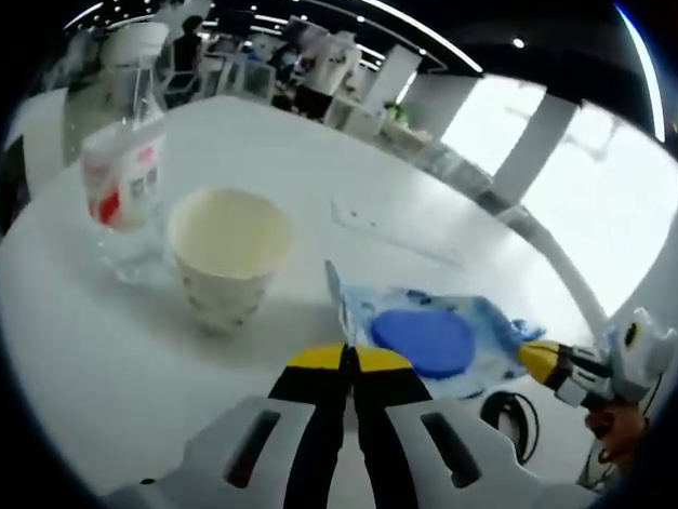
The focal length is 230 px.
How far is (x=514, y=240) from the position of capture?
2.935 feet

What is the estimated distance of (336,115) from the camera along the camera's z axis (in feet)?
8.087

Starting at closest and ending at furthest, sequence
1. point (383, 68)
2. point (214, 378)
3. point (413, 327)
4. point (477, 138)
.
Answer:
point (214, 378) → point (413, 327) → point (477, 138) → point (383, 68)

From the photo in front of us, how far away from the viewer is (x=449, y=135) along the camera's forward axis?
11.344 ft

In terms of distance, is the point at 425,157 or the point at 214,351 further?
the point at 425,157

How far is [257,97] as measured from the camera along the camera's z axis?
1.547 metres

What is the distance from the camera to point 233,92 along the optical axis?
2566 millimetres

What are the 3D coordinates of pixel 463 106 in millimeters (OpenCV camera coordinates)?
(2285, -2732, 3132)

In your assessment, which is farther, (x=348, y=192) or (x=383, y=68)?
(x=383, y=68)

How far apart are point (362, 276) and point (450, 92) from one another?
16.921 ft

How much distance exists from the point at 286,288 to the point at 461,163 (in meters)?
2.273

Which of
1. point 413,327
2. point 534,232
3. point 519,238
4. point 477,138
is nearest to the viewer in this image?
point 413,327

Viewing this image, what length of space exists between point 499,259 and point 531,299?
0.157m

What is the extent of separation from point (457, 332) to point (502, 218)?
122.5 cm

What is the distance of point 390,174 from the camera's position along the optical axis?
60.6 cm

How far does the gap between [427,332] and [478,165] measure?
3555mm

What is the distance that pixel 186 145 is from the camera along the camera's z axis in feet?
0.951

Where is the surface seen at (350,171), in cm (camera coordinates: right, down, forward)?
(2.5, -18.1, 47.8)

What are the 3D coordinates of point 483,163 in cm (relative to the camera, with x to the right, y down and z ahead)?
(211.5, -131.9, 268.2)

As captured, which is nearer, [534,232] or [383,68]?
[534,232]

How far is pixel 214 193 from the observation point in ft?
0.415

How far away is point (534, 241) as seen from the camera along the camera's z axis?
1765mm

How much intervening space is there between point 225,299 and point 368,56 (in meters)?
5.995
